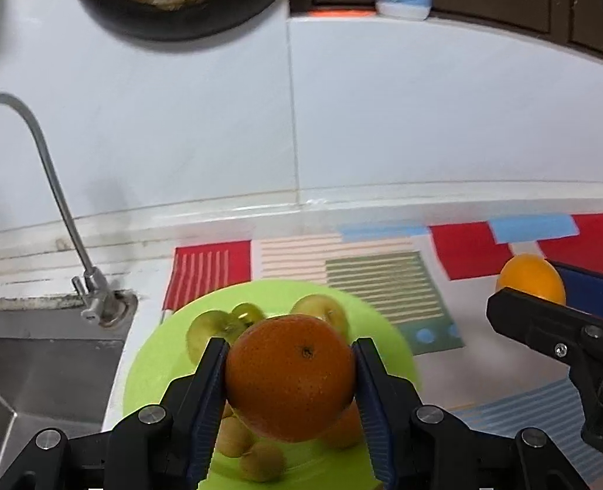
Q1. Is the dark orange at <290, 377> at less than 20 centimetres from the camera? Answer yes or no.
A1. yes

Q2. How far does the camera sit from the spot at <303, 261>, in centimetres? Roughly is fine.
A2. It's roughly 38 centimetres from the lens.

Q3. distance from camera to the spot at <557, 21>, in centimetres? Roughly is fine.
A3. I'd estimate 34 centimetres.

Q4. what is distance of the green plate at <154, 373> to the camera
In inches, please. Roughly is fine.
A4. I'd say 10 inches.

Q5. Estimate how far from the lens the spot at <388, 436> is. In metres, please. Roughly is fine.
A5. 0.07 metres from the camera.

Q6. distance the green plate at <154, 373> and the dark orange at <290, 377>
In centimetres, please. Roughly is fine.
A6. They're about 21 centimetres apart.

